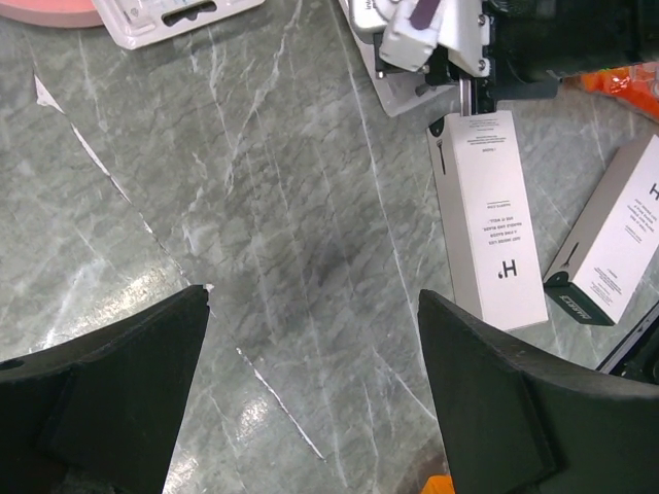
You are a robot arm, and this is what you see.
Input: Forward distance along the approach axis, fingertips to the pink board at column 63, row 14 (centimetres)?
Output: 17.9
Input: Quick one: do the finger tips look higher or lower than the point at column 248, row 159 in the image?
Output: lower
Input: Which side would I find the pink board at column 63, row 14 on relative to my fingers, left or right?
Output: left
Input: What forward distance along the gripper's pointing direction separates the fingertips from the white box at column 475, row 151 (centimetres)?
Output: 16.5
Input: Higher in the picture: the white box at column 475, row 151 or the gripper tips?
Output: the white box at column 475, row 151
